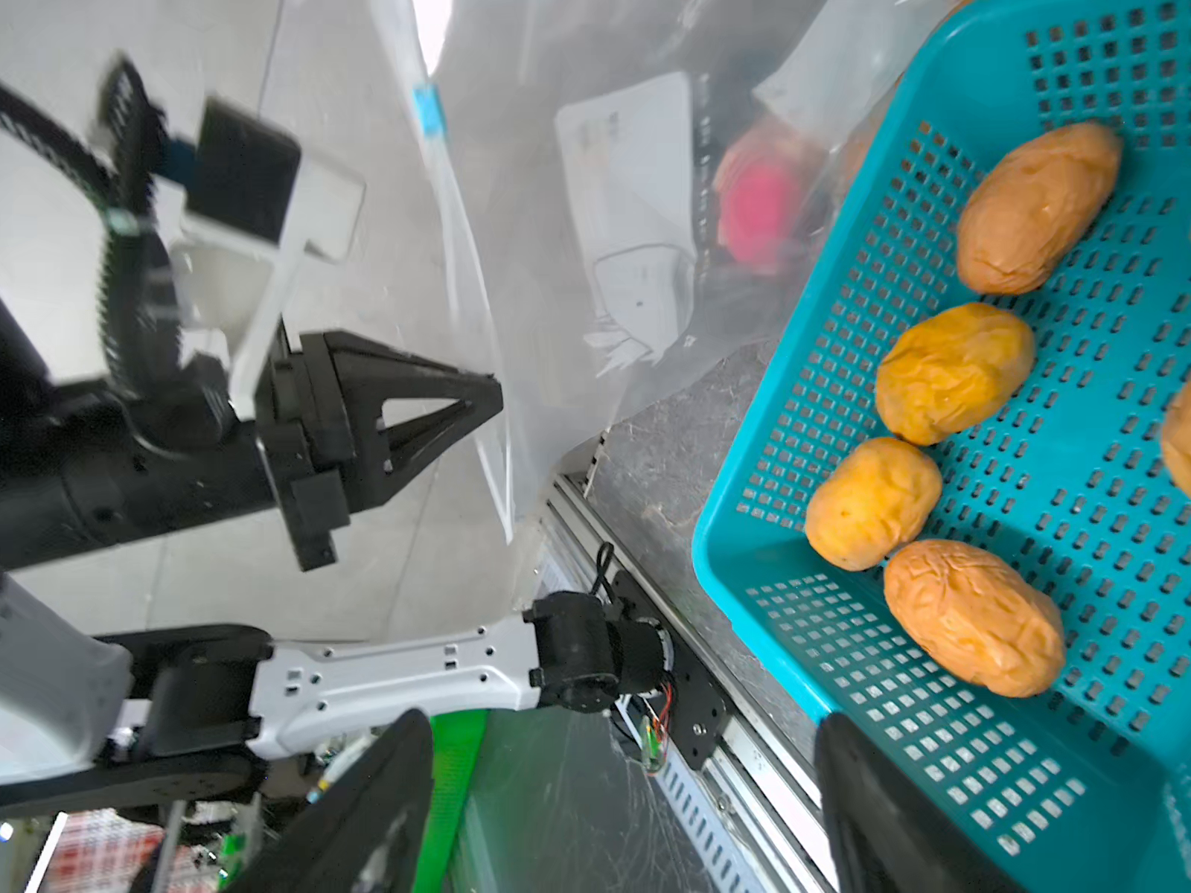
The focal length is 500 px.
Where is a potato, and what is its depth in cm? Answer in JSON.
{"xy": [981, 621], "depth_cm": 25.3}
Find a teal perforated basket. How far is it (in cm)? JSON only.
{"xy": [1180, 773], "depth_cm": 21.9}
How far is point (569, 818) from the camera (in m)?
0.569
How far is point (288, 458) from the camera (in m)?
0.190
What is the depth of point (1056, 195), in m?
0.263
